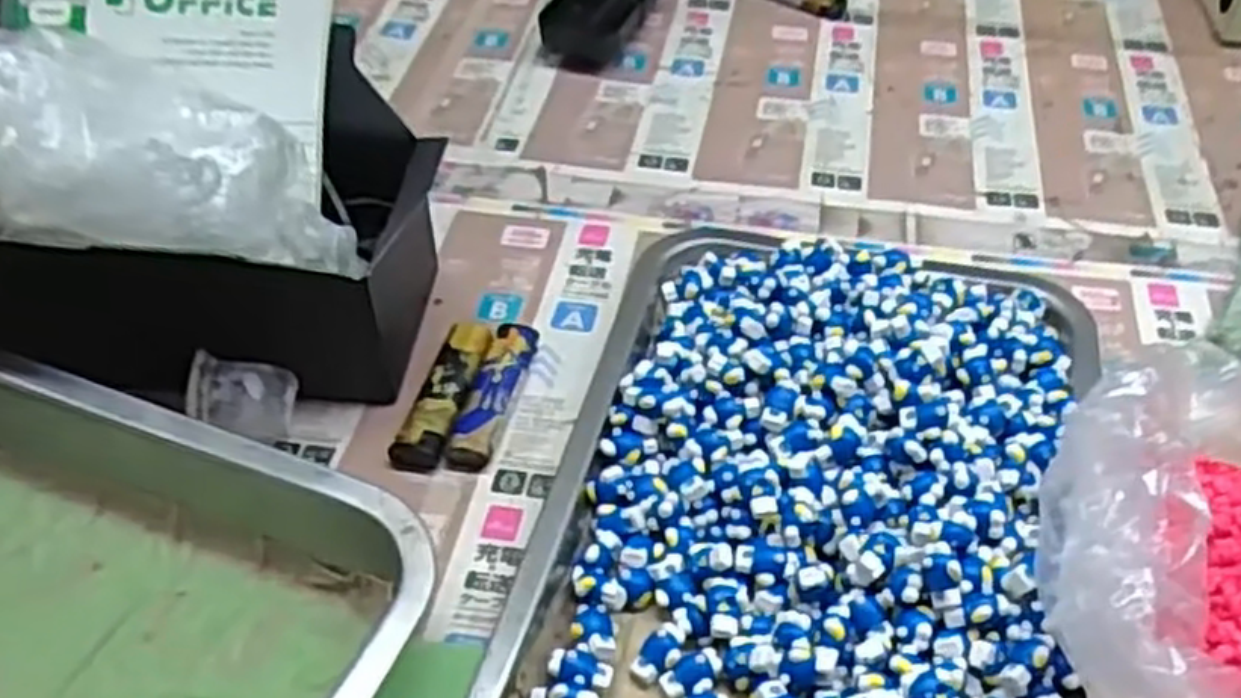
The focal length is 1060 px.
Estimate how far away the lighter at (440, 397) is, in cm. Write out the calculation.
Edge pixels: (471, 321), (407, 471)
Physical span ≈ 7.0 cm
Span in the image = √((471 - 407)² + (471 - 321)²) = 163 px
Distance from the camera = focal length × physical span / span in the image = 1060 × 7.0 / 163 = 45.5 cm
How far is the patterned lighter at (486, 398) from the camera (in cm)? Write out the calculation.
Edge pixels: (524, 324), (459, 471)
Physical span ≈ 6.9 cm
Span in the image = √((524 - 459)² + (471 - 324)²) = 161 px
Distance from the camera = focal length × physical span / span in the image = 1060 × 6.9 / 161 = 45.4 cm
